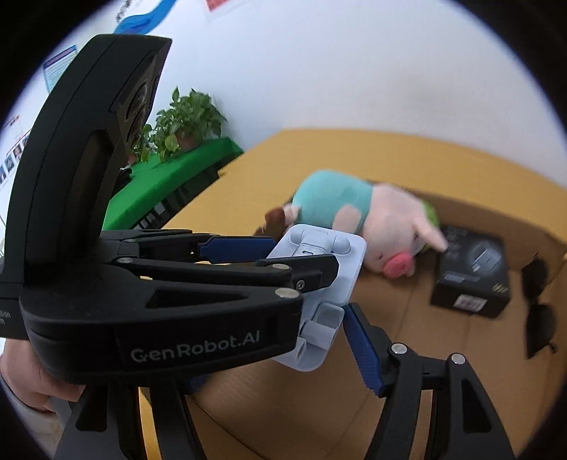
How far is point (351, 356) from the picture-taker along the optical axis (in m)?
0.199

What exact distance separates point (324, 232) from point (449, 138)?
2.263ft

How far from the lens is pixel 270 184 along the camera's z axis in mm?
506

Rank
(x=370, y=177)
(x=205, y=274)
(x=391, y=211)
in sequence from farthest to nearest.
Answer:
1. (x=370, y=177)
2. (x=391, y=211)
3. (x=205, y=274)

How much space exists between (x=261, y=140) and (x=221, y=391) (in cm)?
99.1

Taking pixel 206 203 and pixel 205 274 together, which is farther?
pixel 206 203

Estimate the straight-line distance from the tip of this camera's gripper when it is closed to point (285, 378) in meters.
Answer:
0.126

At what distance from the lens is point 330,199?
22.3 centimetres

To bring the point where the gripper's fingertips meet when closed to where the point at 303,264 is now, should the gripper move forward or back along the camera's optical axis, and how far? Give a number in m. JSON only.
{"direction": "back", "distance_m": 0.024}

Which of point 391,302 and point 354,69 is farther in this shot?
point 354,69

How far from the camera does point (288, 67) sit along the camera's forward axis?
608 millimetres

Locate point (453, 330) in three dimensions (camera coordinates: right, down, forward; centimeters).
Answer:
(19.1, 10.0, 17.7)

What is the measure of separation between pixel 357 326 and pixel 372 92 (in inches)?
28.96

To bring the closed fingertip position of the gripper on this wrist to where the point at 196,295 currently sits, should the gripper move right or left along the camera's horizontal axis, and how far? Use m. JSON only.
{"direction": "left", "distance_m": 0.030}

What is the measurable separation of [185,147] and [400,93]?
40.42 inches

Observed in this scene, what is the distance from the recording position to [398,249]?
20.4 cm

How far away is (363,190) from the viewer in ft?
0.752

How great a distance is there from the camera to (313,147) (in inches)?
24.67

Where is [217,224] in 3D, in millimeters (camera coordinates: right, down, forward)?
(-141, -39, 437)

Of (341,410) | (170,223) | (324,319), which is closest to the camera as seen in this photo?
(324,319)

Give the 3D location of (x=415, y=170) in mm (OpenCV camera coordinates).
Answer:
(310, -172, 428)

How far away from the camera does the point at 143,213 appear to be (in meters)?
0.795

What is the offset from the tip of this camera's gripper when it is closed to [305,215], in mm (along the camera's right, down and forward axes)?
(20, -66, 98)

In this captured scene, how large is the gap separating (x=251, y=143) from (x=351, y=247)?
100.0 cm

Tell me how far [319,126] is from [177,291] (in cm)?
84.3

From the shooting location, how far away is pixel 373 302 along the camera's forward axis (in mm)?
235
